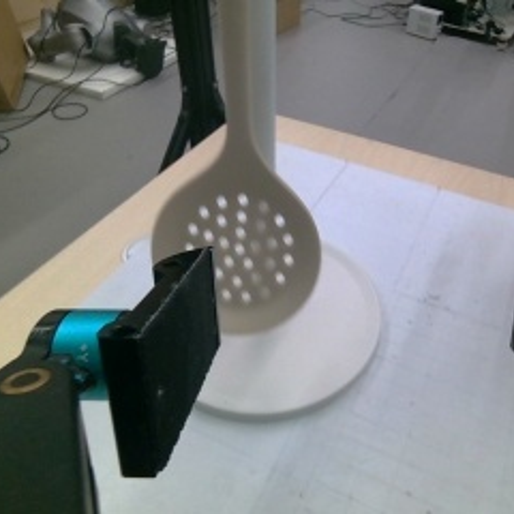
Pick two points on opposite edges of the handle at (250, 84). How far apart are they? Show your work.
True span ≈ 2.7 cm
Edges: (225, 84), (273, 84)
Apparent span = 273 − 225 = 48 px
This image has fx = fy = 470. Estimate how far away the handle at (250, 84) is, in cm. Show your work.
Depth = focal length × true span / apparent span = 470 × 2.7 / 48 = 26.4 cm
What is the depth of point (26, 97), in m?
2.01
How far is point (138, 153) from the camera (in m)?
1.75
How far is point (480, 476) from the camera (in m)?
0.33
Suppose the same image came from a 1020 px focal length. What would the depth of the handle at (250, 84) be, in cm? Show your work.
Depth = focal length × true span / apparent span = 1020 × 2.7 / 48 = 57.4 cm
